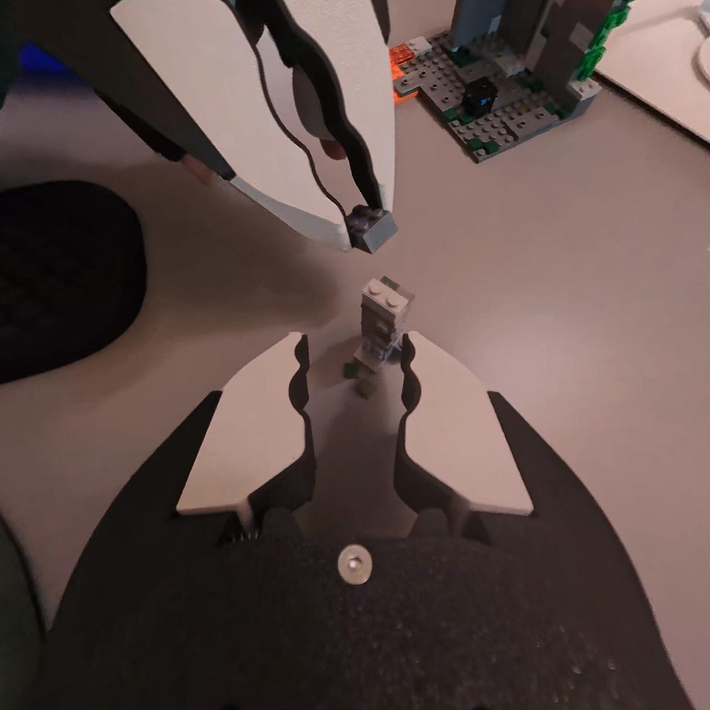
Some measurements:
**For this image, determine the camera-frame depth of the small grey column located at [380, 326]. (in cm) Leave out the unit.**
12.5

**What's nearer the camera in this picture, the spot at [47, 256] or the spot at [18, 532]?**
spot at [18, 532]

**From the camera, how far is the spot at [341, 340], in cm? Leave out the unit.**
17.7

